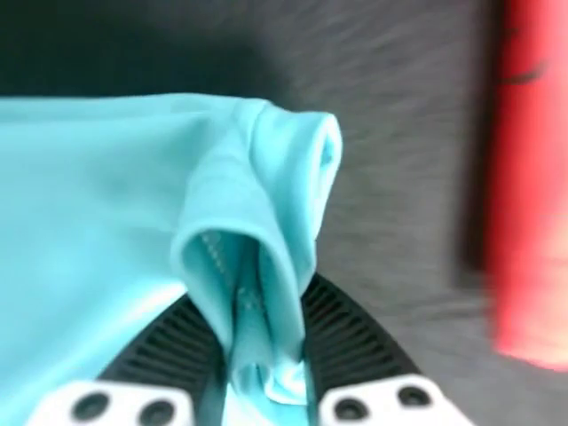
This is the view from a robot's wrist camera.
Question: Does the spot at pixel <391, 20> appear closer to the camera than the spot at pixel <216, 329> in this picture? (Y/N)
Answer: N.

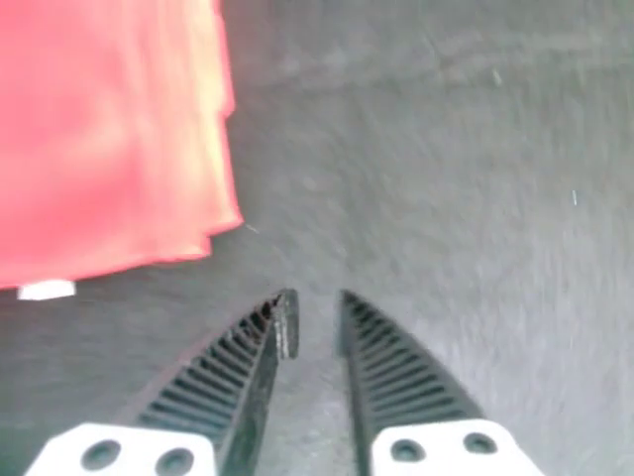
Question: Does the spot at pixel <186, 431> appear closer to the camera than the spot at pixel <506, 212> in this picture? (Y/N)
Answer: Y.

